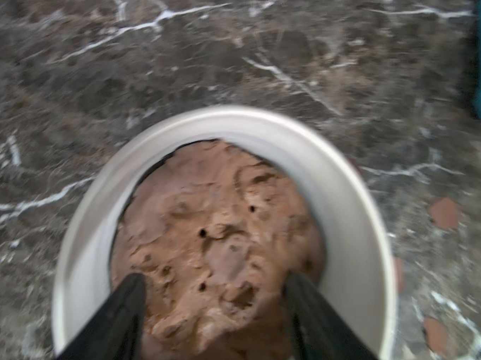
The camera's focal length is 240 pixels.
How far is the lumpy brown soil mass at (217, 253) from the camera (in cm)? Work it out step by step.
Physical span ≈ 18.2 cm
Edges: (112, 253), (324, 253)
Span in pixels = 324 - 112 = 212 px
Distance from the camera = focal length × physical span / span in pixels = 240 × 18.2 / 212 = 20.6 cm
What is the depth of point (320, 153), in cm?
16.9
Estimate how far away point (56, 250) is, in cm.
28.9
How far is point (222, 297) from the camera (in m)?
0.19
